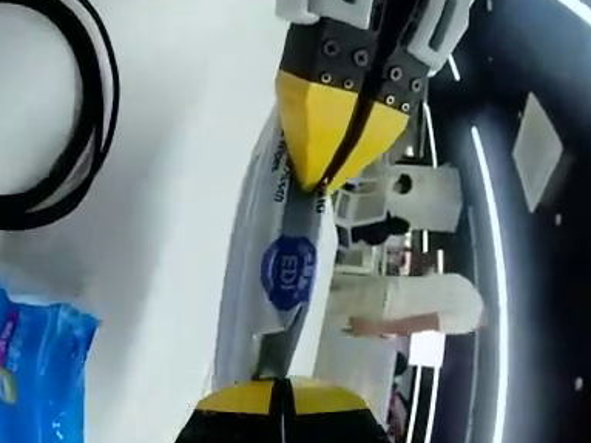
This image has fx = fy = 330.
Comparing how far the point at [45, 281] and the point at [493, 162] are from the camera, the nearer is the point at [45, 281].
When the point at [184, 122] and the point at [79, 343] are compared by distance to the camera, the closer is the point at [79, 343].
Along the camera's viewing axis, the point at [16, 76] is 11.0 cm out.
